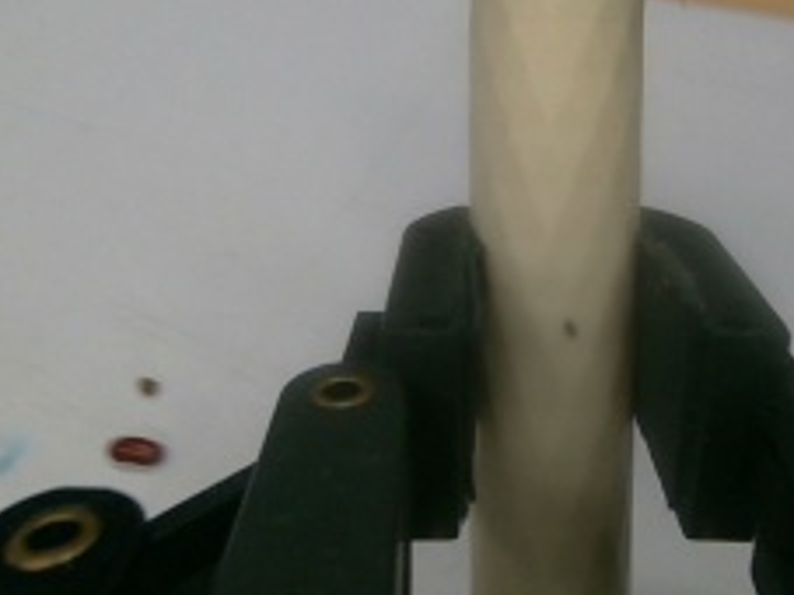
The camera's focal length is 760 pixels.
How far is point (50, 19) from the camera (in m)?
0.345
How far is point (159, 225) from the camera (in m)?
0.261
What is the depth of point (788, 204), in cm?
25.4
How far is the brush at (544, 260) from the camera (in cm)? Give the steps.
True size ≈ 1.7 cm
Edges: (489, 260), (632, 262)
Apparent size = √((632 - 489)² + (262 - 260)²) = 143 px
Depth = focal length · true size / apparent size = 760 · 1.7 / 143 = 9.0 cm
